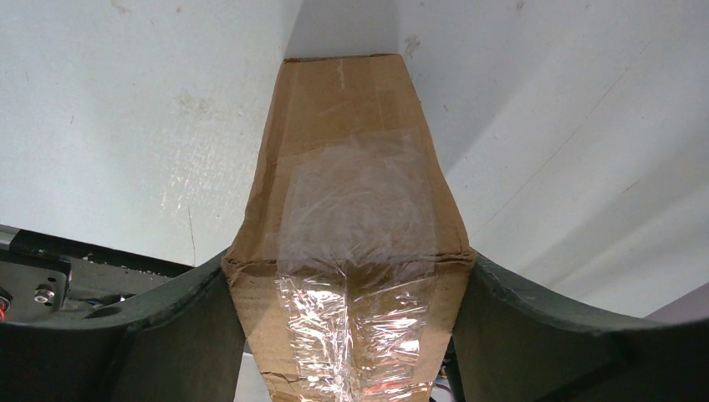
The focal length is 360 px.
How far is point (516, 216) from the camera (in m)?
0.37
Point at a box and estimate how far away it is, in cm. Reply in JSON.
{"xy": [348, 263], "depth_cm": 10.4}
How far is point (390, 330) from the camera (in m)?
0.12
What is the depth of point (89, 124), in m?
0.24
